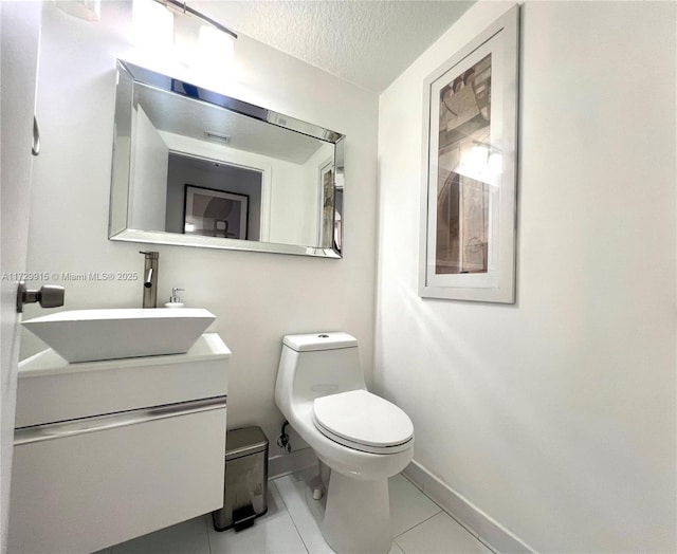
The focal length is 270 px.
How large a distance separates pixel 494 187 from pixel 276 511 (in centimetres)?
163

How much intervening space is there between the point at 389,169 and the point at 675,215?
1.18 m

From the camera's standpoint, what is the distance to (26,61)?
1.78ft

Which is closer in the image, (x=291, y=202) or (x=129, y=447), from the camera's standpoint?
(x=129, y=447)

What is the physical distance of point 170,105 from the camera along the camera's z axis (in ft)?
3.87

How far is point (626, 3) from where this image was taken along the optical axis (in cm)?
75

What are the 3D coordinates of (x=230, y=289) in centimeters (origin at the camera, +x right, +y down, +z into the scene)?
(-51, 6, 127)

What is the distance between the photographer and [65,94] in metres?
1.00

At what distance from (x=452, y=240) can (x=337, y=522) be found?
48.3 inches

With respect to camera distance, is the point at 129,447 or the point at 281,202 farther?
the point at 281,202

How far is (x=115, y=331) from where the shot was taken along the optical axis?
0.76m

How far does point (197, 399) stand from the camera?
0.87 m

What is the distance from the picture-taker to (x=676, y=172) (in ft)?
2.18

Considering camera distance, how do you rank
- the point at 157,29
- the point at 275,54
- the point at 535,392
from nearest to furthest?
the point at 535,392
the point at 157,29
the point at 275,54

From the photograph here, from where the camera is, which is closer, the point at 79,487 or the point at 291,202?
the point at 79,487

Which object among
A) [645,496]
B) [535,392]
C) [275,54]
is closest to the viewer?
[645,496]

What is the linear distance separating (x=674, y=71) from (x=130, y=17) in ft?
6.04

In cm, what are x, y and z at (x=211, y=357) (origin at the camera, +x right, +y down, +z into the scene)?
(-42, 27, 89)

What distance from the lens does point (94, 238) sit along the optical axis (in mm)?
1036

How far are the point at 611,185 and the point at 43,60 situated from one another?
76.0 inches

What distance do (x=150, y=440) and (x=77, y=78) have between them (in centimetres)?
133

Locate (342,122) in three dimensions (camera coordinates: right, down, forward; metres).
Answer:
(0.02, -0.91, 1.58)

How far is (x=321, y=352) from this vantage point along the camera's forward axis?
4.29ft
